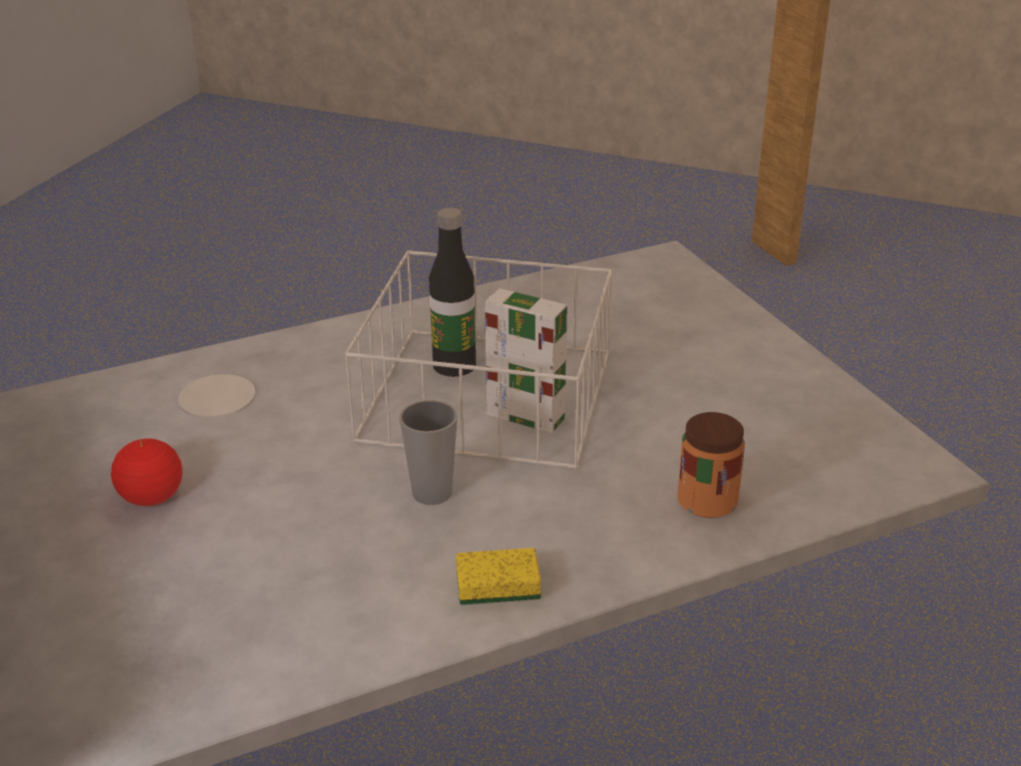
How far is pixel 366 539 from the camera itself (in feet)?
4.759

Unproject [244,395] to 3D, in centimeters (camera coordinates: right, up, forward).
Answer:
(-35.3, -1.7, 169.5)

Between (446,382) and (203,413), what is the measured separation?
1.056ft

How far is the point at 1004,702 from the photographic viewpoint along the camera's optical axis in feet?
7.823

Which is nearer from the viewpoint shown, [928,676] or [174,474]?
[174,474]

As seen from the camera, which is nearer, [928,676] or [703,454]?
[703,454]

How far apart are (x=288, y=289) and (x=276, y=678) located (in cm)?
258.3

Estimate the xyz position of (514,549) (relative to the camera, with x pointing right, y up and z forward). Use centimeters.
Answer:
(0.5, -18.2, 139.3)

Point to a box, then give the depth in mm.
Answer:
(529, 348), 1571 mm

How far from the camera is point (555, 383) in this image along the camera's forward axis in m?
1.591

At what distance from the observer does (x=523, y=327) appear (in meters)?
1.559

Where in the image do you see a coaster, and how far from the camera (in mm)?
[216, 396], 1693 mm

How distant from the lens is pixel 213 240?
4.027 m

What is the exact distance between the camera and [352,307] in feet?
12.012

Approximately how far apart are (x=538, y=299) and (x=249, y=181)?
3.055 meters

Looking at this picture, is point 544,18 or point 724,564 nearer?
point 724,564

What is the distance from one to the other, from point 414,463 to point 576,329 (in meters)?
0.460

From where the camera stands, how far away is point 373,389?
5.490ft

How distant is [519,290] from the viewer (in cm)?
194.2
